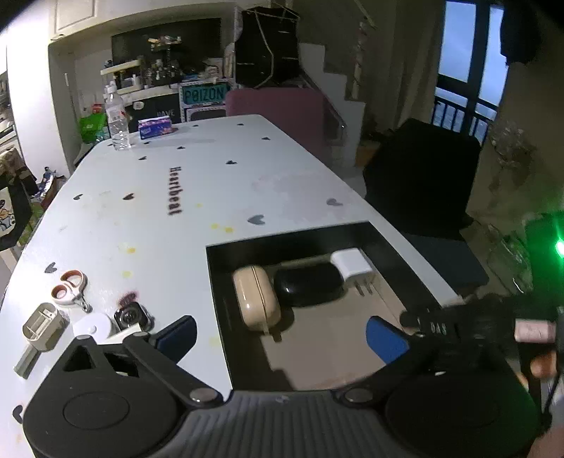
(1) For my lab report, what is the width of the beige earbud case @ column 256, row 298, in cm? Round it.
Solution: ~4 cm
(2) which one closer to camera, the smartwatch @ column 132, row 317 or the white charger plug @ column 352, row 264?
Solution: The smartwatch
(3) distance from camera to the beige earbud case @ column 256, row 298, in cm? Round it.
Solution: ~25 cm
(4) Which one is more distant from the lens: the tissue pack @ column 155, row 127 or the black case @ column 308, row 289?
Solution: The tissue pack
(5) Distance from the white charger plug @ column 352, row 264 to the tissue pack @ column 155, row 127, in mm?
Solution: ~826 mm
